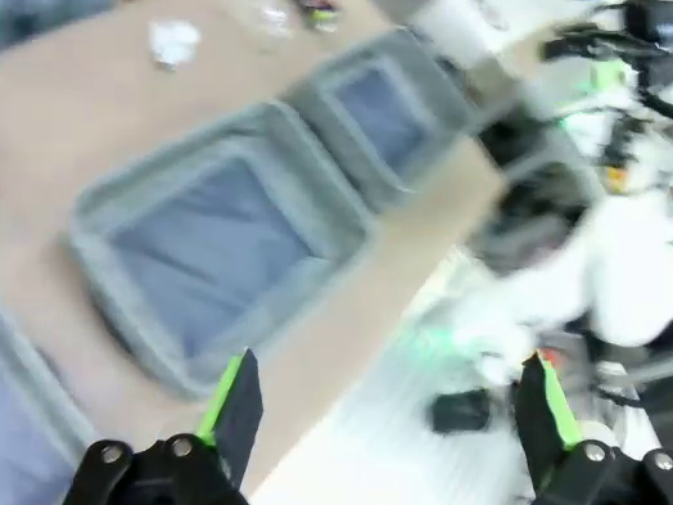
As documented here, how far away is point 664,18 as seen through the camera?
1.099 ft

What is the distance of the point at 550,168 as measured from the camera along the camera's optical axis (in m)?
1.91

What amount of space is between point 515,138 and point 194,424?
68.61 inches

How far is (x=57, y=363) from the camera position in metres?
0.38

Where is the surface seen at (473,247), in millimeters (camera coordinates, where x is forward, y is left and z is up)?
(2168, -654, 25)

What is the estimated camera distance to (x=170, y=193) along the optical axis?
1.642ft

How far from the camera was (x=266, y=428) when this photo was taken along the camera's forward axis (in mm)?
482

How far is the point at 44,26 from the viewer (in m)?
0.54

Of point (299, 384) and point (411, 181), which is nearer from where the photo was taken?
point (299, 384)

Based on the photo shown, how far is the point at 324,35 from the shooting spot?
74.2 centimetres

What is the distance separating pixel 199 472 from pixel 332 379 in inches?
18.60

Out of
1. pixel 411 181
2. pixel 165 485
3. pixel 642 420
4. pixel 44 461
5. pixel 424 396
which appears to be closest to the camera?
pixel 165 485

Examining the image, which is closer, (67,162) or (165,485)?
(165,485)

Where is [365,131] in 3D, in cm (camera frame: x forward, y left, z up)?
(70.7, -4.4, 18.8)

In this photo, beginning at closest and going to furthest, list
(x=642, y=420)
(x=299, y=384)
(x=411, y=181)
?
(x=299, y=384) < (x=411, y=181) < (x=642, y=420)

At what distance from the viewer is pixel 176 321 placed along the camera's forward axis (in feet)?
1.51

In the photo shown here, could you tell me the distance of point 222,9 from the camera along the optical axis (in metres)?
0.64

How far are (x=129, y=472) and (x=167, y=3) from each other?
0.67 meters

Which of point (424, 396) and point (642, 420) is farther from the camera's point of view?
point (642, 420)

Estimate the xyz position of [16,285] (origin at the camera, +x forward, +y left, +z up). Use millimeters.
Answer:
(379, 314, -32)

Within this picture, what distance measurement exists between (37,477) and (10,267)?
0.20 meters

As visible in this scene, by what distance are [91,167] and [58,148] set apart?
47mm

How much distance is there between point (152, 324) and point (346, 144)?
0.33 m
